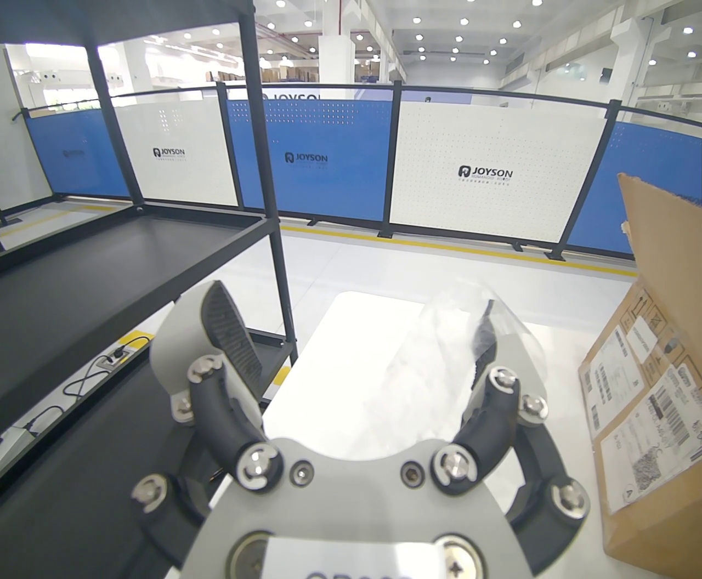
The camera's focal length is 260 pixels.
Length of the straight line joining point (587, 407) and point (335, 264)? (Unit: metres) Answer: Approx. 1.74 m.
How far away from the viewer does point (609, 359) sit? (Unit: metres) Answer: Approx. 0.27 m.
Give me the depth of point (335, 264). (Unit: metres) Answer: Approx. 1.96 m.
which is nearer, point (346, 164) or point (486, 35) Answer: Point (346, 164).
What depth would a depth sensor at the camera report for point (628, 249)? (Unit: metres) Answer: Approx. 2.05 m.
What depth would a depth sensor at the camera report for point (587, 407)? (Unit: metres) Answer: Approx. 0.31 m.
